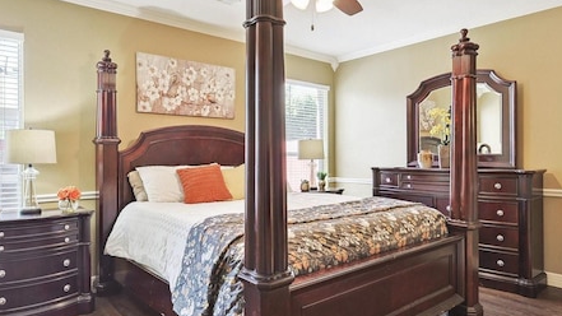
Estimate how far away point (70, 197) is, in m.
3.047
